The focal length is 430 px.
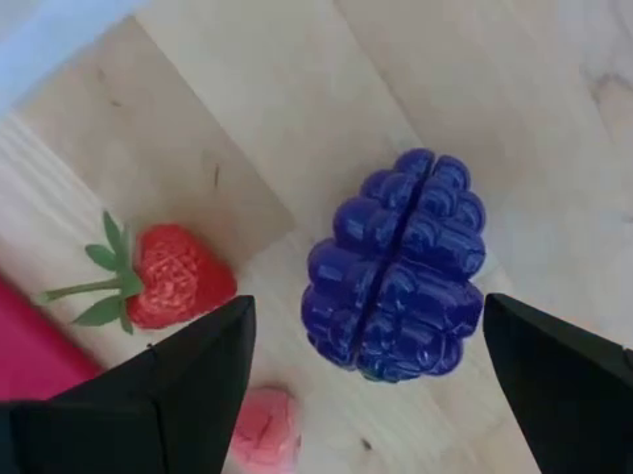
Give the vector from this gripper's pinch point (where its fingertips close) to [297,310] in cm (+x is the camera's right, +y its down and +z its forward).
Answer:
(-2.0, 0.7, 4.3)

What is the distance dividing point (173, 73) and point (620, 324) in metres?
0.178

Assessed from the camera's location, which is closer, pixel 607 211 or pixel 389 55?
pixel 389 55

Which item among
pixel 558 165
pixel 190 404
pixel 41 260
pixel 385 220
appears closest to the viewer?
pixel 190 404

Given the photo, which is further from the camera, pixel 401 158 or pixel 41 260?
pixel 41 260

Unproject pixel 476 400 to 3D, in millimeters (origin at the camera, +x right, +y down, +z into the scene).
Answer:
(66, 67, 172)

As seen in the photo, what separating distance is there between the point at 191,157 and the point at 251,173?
1.8 cm

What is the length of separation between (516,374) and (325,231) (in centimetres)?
7.1

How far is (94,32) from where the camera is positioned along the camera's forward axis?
11.9 centimetres

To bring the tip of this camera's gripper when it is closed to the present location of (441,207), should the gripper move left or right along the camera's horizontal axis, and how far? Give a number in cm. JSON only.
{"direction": "right", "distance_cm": 1.9}

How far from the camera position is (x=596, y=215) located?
0.458 ft

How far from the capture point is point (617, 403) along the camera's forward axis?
61 millimetres

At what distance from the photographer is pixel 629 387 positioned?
0.059m

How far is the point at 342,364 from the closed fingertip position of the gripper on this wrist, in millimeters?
16

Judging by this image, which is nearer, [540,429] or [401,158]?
[540,429]

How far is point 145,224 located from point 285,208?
47 millimetres

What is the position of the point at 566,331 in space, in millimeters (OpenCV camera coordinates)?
(48, 18, 79)

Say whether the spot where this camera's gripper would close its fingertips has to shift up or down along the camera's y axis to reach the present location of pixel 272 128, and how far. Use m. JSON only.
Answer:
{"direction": "up", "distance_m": 0.051}

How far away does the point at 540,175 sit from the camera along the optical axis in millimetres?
132

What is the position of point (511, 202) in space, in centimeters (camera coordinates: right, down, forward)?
(6.3, -1.1, 13.5)

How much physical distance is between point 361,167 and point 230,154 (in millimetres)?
41

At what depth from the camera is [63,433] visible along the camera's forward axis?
0.042 m

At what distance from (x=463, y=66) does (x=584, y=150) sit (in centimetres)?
4.8

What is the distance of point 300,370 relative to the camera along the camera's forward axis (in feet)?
0.545

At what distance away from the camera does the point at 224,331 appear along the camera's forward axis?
0.272 ft

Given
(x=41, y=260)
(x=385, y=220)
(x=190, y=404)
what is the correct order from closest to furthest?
(x=190, y=404) → (x=385, y=220) → (x=41, y=260)

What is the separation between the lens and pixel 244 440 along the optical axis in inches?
6.06
